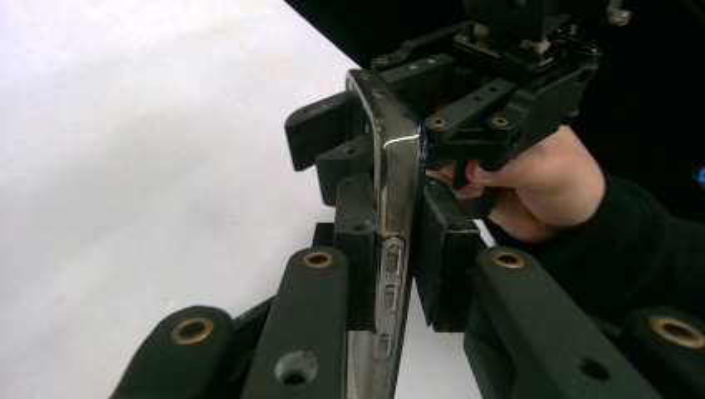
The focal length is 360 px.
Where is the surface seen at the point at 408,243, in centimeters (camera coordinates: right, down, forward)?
(1.3, 1.0, 8.7)

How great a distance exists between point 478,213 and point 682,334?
0.557 feet

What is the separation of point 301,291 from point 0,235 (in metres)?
0.208

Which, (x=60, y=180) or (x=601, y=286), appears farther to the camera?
(x=601, y=286)

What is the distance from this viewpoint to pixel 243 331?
0.065 meters

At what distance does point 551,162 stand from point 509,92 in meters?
0.061

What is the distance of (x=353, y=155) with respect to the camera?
0.110 metres

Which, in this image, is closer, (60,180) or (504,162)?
(504,162)

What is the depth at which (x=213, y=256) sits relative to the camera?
239mm

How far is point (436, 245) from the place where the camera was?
0.076 metres

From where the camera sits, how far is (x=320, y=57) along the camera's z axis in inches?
17.92

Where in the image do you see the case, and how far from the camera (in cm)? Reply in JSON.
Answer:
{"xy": [391, 206], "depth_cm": 8.3}

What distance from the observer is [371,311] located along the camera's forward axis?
8.6 cm

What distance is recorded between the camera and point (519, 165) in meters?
0.178

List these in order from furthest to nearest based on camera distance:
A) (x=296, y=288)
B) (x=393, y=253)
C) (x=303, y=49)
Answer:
(x=303, y=49) > (x=393, y=253) > (x=296, y=288)

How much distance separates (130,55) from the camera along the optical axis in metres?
0.290

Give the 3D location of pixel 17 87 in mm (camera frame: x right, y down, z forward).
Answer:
(-212, -71, 227)

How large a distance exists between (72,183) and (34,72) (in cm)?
9.0
